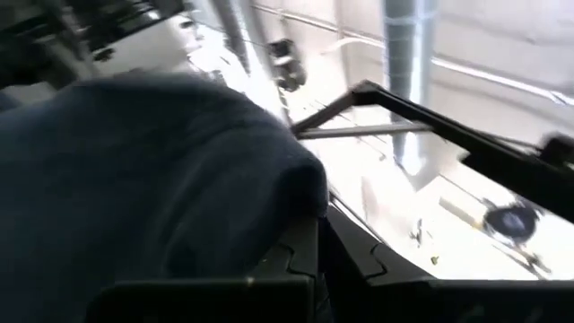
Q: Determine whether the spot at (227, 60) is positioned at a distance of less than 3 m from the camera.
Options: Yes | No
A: No
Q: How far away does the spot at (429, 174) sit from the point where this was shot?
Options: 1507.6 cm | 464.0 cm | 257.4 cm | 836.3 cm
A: 257.4 cm
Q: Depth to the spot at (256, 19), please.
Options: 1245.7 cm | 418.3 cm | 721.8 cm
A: 418.3 cm
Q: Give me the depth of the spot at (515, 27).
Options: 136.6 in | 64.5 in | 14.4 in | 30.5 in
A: 64.5 in
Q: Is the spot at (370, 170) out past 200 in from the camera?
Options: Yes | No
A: No
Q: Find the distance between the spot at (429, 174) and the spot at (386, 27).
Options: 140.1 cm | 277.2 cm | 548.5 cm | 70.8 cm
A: 140.1 cm
